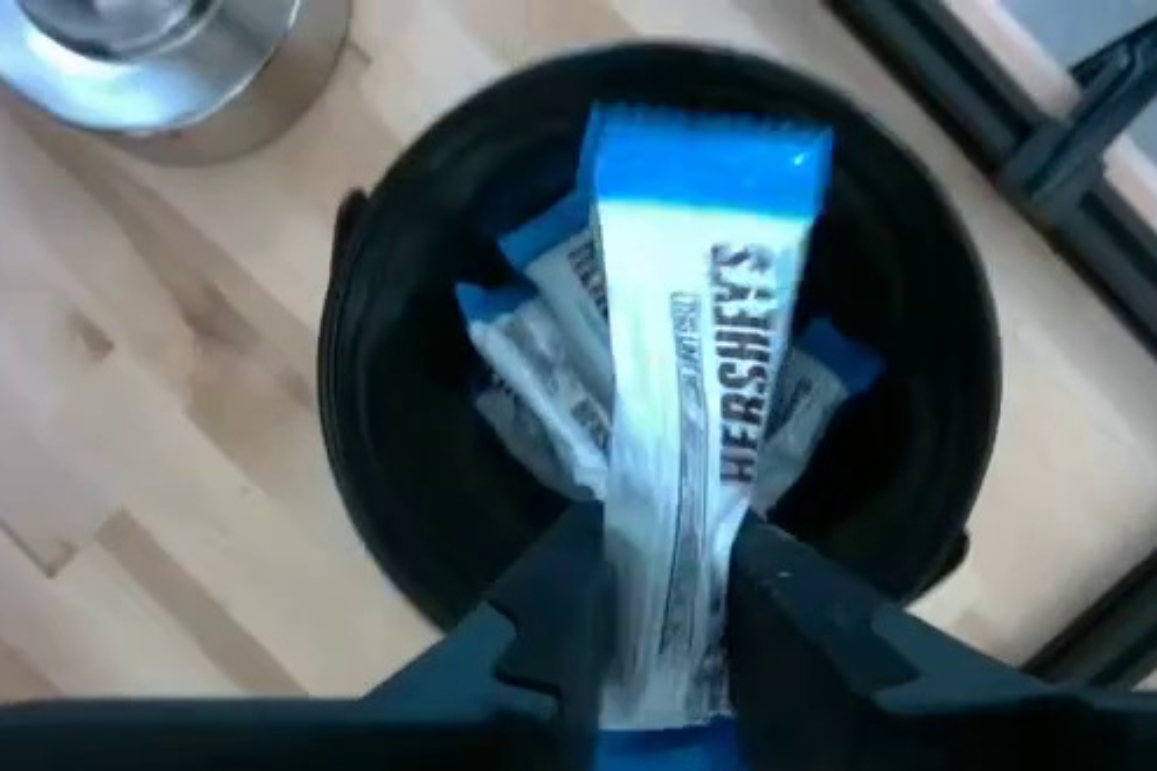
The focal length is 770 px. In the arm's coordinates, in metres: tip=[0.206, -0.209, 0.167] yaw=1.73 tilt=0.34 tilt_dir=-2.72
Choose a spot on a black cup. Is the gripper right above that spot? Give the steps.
Black cup: at (363, 353)
Where the gripper would land: (677, 544)
Error right in the image ≈ -0.075 m
Error up in the image ≈ 0.031 m
Image right, in the arm's axes = (cos(yaw), sin(yaw)) = (cos(1.73), sin(1.73)) = (-0.159, 0.987)
Image up, in the arm's axes = (-sin(yaw), cos(yaw)) = (-0.987, -0.159)
Move = error right · image right + error up · image up = -0.075 · (-0.159, 0.987) + 0.031 · (-0.987, -0.159) = (-0.019, -0.079) m
Goal = tip + move = (0.206, -0.209) + (-0.019, -0.079) = (0.187, -0.288) m
Distance to move = √((-0.019)² + (-0.079)²) = 0.081 m
Lined up (within 0.02 m)? 0.081 ≥ 0.02, so no
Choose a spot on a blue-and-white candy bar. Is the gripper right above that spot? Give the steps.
Blue-and-white candy bar: at (688, 353)
Where the gripper would land: (677, 544)
Error right in the image ≈ 0.001 m
Error up in the image ≈ 0.027 m
Image right, in the arm's axes = (cos(yaw), sin(yaw)) = (cos(1.73), sin(1.73)) = (-0.159, 0.987)
Image up, in the arm's axes = (-sin(yaw), cos(yaw)) = (-0.987, -0.159)
Move = error right · image right + error up · image up = 0.001 · (-0.159, 0.987) + 0.027 · (-0.987, -0.159) = (-0.027, -0.003) m
Goal = tip + move = (0.206, -0.209) + (-0.027, -0.003) = (0.179, -0.212) m
Distance to move = √((-0.027)² + (-0.003)²) = 0.027 m
Lined up (within 0.02 m)? 0.027 ≥ 0.02, so no
